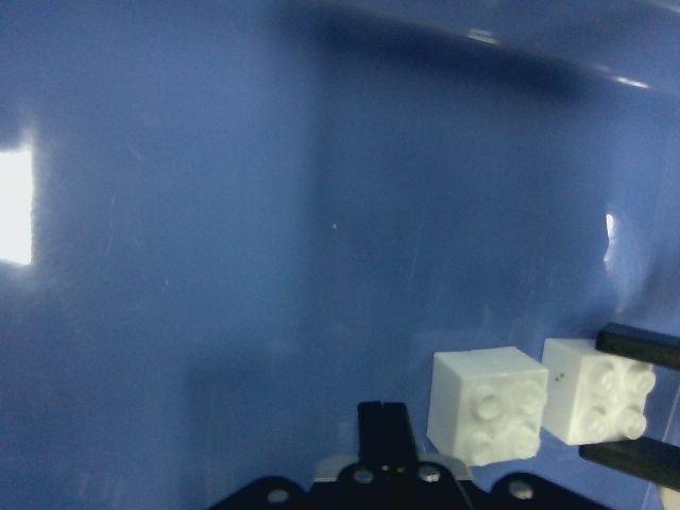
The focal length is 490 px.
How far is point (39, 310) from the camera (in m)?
0.129
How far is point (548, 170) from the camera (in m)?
0.165
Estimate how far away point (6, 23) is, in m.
0.114
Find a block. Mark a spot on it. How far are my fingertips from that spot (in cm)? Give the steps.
Where the fingertips would meet: pixel (381, 433), depth: about 16.0 cm
Block: pixel (490, 392), depth: about 15.1 cm
Ahead = object depth - fingertip depth = 15.1 - 16.0 = -0.9 cm
Right of the fingertips: about 3.3 cm
Down from the fingertips: about -1.6 cm
Distance = sqrt(ahead^2 + right^2 + down^2) = sqrt((-0.9)^2 + 3.3^2 + (-1.6)^2) = 3.8 cm
